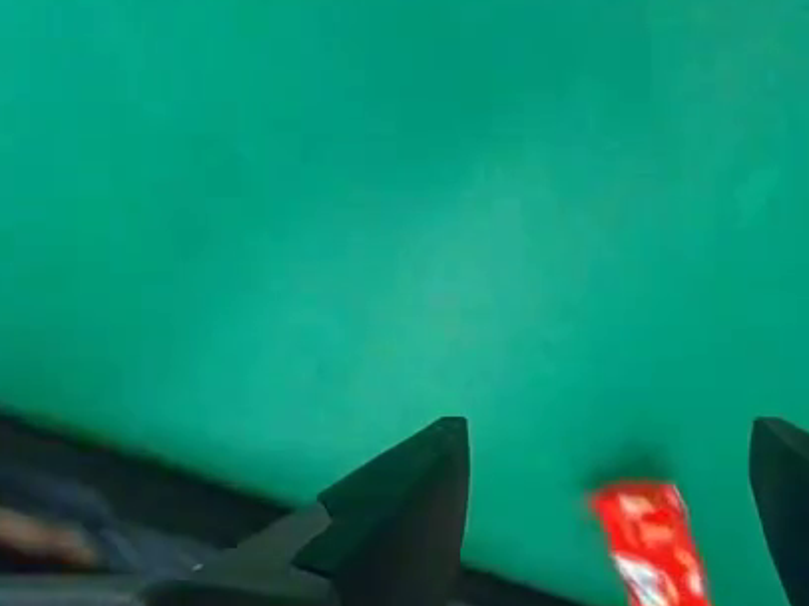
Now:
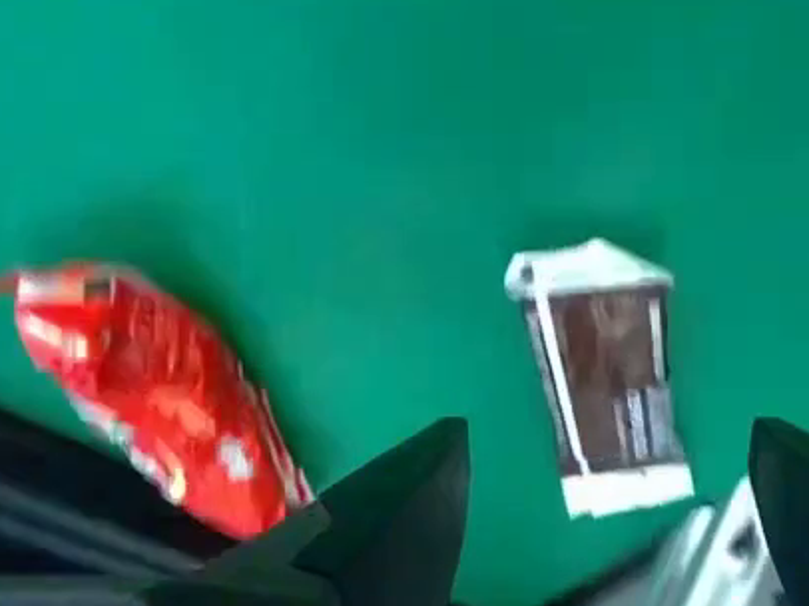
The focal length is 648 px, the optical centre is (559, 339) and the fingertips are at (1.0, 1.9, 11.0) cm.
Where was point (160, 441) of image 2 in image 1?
[666, 576]
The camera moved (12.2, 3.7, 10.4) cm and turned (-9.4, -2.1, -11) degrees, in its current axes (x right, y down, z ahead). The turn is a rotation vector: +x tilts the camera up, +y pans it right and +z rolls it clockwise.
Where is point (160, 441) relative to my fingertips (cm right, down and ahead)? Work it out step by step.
In image 1: (666, 576)
Lens distortion: small
Without the rotation = (666, 576) rotated by (9.4, 2.1, 11) degrees = (649, 480)
Shift in x = 649 − 160 = 489 px
Pixels from centre = 649 − 559 = 90 px
Depth = (focal length × move right − pixels from centre × move ahead) ÷ shift = (648 × 12.2 − 90 × 10.4) ÷ 489 = (7905.6 − 936) ÷ 489 = 6969.6 ÷ 489 = 14.3 cm
Right of the camera = (x − centre x) × depth ÷ focal length = (160 − 559) × 14.3 ÷ 648 = -8.8 cm
Down from the camera = (y − centre y) × depth ÷ focal length = (441 − 339) × 14.3 ÷ 648 = 2.3 cm
Offset = (right, down, depth) − fingertips = (-8.8, 2.3, 14.3) − (1.0, 1.9, 11.0) = (-9.8, 0.4, 3.3) cm
If I closed now, would that point be between the fingertips? no
